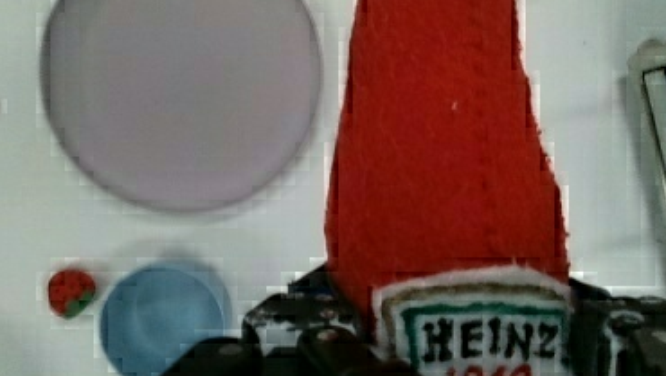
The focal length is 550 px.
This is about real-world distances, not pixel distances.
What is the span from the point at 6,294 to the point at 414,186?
1.553 ft

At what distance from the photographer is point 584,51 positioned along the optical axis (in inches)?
19.26

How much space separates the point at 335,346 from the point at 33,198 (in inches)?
18.36

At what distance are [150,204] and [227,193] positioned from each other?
0.224 feet

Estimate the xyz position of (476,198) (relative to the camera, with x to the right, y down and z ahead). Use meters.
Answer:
(0.037, 0.003, 0.144)

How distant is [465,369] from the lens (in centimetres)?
12.9

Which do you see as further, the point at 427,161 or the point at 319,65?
the point at 319,65

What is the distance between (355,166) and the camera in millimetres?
148

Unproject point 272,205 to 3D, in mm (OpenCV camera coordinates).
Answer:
(-54, 16, 496)

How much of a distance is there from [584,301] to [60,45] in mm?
472

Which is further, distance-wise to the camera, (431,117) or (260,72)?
(260,72)

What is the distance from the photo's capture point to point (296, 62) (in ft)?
1.571

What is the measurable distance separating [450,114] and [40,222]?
450 millimetres

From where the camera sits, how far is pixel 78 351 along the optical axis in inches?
19.32

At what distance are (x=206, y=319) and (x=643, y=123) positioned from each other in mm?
424

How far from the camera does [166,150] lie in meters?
0.487

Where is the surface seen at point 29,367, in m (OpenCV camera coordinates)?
(-0.268, 0.159, 0.490)

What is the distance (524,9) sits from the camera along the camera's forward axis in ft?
1.598

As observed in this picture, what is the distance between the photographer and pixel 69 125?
0.484 m

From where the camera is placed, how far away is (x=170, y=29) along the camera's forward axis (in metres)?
0.475
